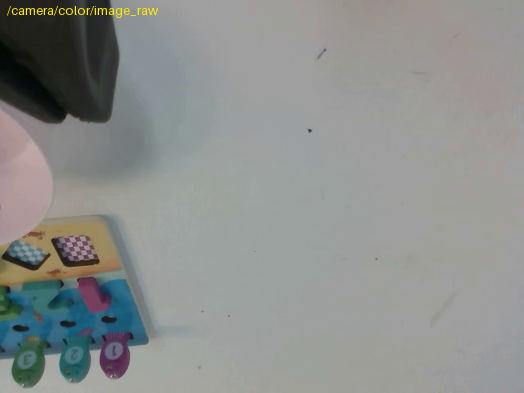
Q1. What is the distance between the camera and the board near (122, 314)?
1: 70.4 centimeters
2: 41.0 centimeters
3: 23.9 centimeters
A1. 2

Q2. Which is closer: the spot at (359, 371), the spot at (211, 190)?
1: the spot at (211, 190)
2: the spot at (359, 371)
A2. 1

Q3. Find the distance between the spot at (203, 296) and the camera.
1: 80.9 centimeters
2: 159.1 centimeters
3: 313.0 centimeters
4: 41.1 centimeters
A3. 4

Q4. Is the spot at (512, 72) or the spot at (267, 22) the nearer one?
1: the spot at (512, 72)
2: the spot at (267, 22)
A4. 2

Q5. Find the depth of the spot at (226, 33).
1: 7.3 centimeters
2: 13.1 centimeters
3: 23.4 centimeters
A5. 3

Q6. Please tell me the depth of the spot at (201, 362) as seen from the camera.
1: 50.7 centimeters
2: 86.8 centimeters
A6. 1

